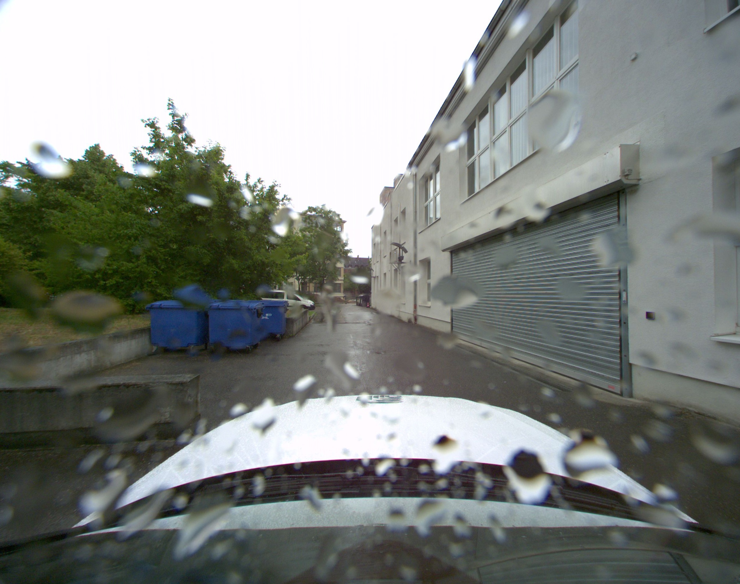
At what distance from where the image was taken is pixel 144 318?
904cm

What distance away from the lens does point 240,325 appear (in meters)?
7.09

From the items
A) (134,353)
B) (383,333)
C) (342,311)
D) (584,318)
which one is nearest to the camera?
(584,318)

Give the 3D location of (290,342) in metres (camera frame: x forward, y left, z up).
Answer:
(9.00, 2.75, -1.67)

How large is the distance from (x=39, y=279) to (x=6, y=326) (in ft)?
10.9

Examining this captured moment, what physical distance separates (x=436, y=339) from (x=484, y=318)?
215 centimetres

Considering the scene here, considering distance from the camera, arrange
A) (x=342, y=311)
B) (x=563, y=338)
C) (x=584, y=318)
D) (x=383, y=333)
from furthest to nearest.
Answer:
1. (x=342, y=311)
2. (x=383, y=333)
3. (x=563, y=338)
4. (x=584, y=318)

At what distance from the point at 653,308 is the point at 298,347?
24.9 feet

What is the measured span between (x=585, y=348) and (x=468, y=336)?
4.33 m

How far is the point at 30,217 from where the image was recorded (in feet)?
63.3

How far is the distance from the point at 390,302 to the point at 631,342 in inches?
646

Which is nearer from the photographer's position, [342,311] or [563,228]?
[563,228]

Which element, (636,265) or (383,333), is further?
(383,333)

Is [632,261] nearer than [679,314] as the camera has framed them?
No

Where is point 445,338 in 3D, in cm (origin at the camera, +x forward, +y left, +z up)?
(990, -252, -170)

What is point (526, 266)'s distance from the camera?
255 inches

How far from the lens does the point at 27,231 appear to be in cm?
1963

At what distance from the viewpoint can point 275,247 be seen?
13.7 metres

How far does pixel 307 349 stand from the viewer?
25.6 ft

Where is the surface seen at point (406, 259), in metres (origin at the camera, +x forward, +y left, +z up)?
(16.34, -1.85, 1.78)

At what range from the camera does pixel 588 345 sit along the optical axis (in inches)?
192

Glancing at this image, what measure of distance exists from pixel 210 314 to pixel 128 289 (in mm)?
5944

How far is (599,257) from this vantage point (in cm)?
467
